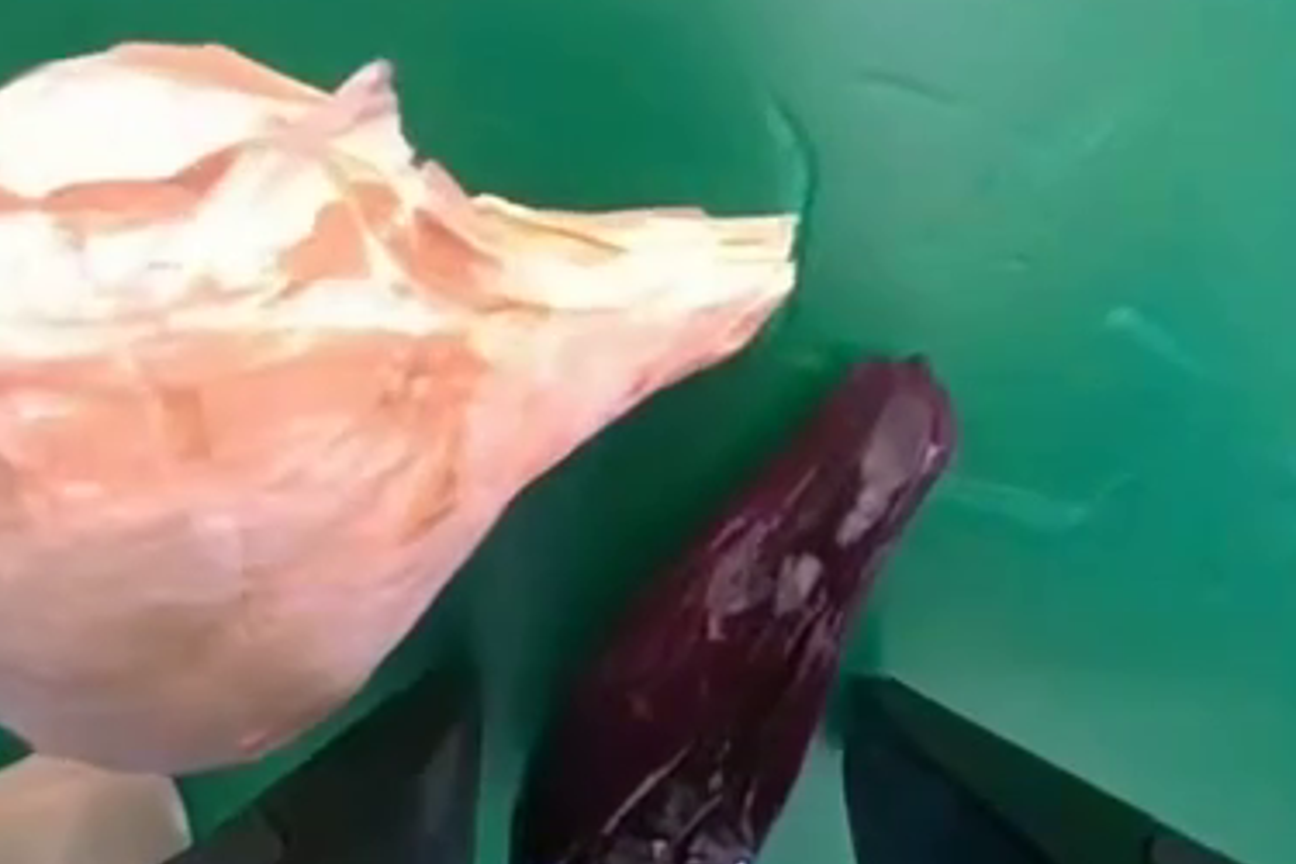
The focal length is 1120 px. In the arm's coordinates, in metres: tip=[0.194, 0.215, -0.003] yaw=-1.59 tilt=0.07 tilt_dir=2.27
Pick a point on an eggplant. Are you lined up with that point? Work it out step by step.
Eggplant: at (675, 744)
Going straight down, the gripper lands at: (672, 710)
Gap right in the image ≈ -0.001 m
Gap up in the image ≈ 0.009 m (measured in the arm's xy plane; from this camera angle, the point appears below the landing spot)
Image right, in the arm's axes = (cos(yaw), sin(yaw)) = (cos(-1.59), sin(-1.59)) = (-0.019, -1.000)
Image up, in the arm's axes = (-sin(yaw), cos(yaw)) = (1.000, -0.019)
Move = gap right × image right + gap up × image up = -0.001 × (-0.019, -1.000) + 0.009 × (1.000, -0.019) = (0.009, 0.001) m
New position = tip + move = (0.194, 0.215) + (0.009, 0.001) = (0.203, 0.216) m
Distance to move = √(0.009² + 0.001²) = 0.009 m
Lined up (within 0.02 m)? 0.009 < 0.02, so yes
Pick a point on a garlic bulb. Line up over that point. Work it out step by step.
Garlic bulb: at (198, 361)
Going straight down, the gripper lands at: (672, 710)
Gap right in the image ≈ -0.028 m
Gap up in the image ≈ 0.044 m
Image right, in the arm's axes = (cos(yaw), sin(yaw)) = (cos(-1.59), sin(-1.59)) = (-0.019, -1.000)
Image up, in the arm's axes = (-sin(yaw), cos(yaw)) = (1.000, -0.019)
Move = gap right × image right + gap up × image up = -0.028 × (-0.019, -1.000) + 0.044 × (1.000, -0.019) = (0.045, 0.027) m
New position = tip + move = (0.194, 0.215) + (0.045, 0.027) = (0.239, 0.242) m
Distance to move = √(0.045² + 0.027²) = 0.052 m
Already lined up (within 0.02 m)? 0.052 ≥ 0.02, so no
